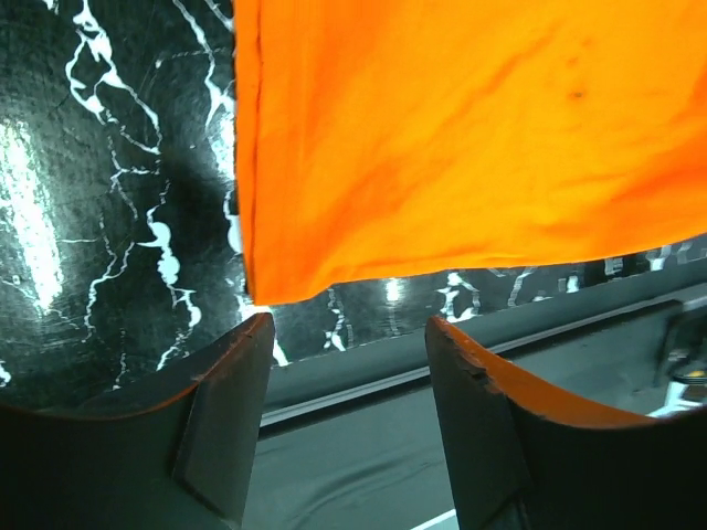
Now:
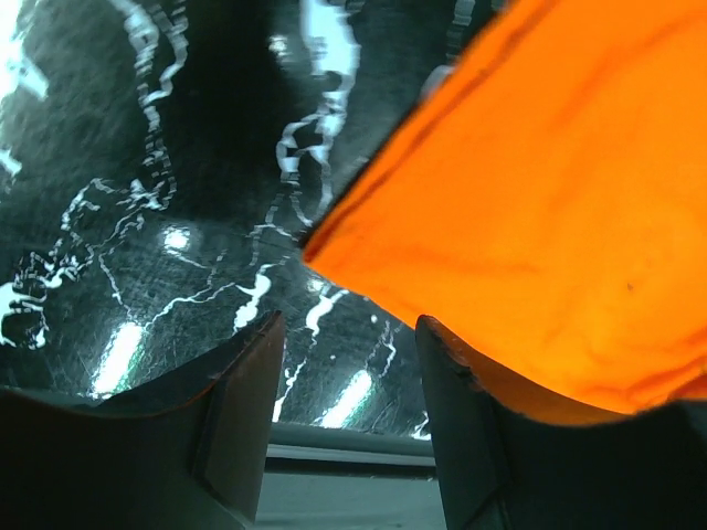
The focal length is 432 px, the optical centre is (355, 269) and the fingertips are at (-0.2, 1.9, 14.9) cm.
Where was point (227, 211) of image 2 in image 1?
[73, 177]
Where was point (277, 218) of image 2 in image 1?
[123, 160]
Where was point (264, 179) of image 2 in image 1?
[85, 131]
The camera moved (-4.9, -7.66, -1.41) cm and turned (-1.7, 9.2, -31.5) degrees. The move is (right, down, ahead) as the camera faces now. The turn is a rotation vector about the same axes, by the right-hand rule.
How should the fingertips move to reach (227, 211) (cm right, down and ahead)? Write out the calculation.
Match in image 1: (73, 177)
Lens distortion: small
With the camera's turn undone = (73, 177) rotated by (1.7, -9.2, 31.5) degrees = (72, -19)
Disparity in y = -19 − 211 = -230 px
Pixels from centre = -19 − 269 = -288 px
Depth = (focal length × move down − pixels from centre × move ahead) ÷ disparity = (432 × (-7.66) − (-288) × (-1.41)) ÷ (-230) = (-3309.12 − 406.08) ÷ (-230) = -3715.2 ÷ (-230) = 16.2 cm
Right of the camera = (x − centre x) × depth ÷ focal length = (227 − 355) × 16.2 ÷ 432 = -4.8 cm
Down from the camera = (y − centre y) × depth ÷ focal length = (211 − 269) × 16.2 ÷ 432 = -2.2 cm
From the fingertips = (right, down, depth) − fingertips = (-4.8, -2.2, 16.2) − (-0.2, 1.9, 14.9) = (-4.6, -4.1, 1.3) cm
If I closed now, would that point be between the fingertips? no
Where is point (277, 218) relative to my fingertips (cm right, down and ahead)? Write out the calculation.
Match in image 1: (123, 160)
Lens distortion: small
With the camera's turn undone = (123, 160) rotated by (1.7, -9.2, 31.5) degrees = (134, 0)
Disparity in y = 0 − 218 = -218 px
Pixels from centre = 0 − 269 = -269 px
Depth = (focal length × move down − pixels from centre × move ahead) ÷ disparity = (432 × (-7.66) − (-269) × (-1.41)) ÷ (-218) = (-3309.12 − 379.29) ÷ (-218) = -3688.41 ÷ (-218) = 16.9 cm
Right of the camera = (x − centre x) × depth ÷ focal length = (277 − 355) × 16.9 ÷ 432 = -3.1 cm
Down from the camera = (y − centre y) × depth ÷ focal length = (218 − 269) × 16.9 ÷ 432 = -2.0 cm
From the fingertips = (right, down, depth) − fingertips = (-3.1, -2.0, 16.9) − (-0.2, 1.9, 14.9) = (-2.9, -3.9, 2.0) cm
If I closed now, would that point be between the fingertips? no
